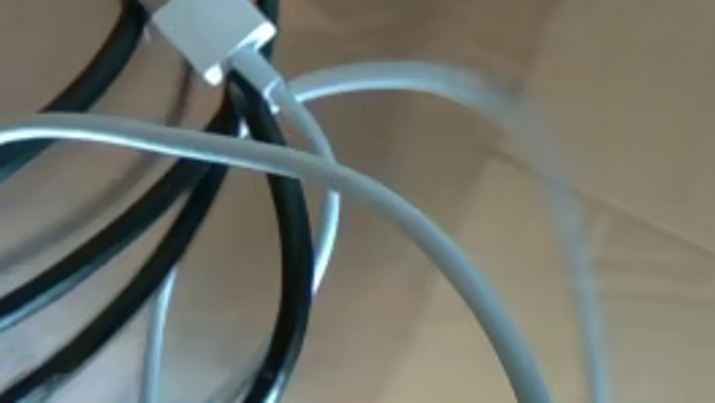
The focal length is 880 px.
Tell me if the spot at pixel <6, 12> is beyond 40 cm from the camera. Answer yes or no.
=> no
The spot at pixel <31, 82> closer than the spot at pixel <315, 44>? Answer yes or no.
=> yes
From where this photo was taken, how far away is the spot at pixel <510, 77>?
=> That's 91.3 cm.
